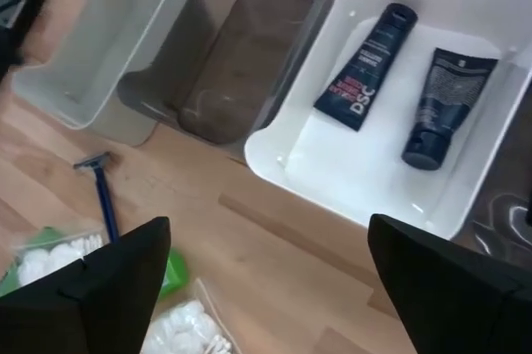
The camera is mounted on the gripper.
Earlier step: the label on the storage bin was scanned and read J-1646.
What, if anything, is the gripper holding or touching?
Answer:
Nothing
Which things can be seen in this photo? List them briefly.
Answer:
Plastic bins, two dark tubes, a razor, bags of white items, a green object
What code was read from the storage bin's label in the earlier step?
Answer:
J-1646
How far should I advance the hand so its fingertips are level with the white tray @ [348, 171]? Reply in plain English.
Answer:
Around 6.6 inches to go.
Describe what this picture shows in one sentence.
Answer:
A gripper's dark fingers are over a wooden surface with a blue razor, clear bags of white items and several plastic bins, one of which is white and contains two dark tubes.
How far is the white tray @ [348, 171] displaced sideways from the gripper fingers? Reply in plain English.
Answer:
About 2.9 inches to the right.
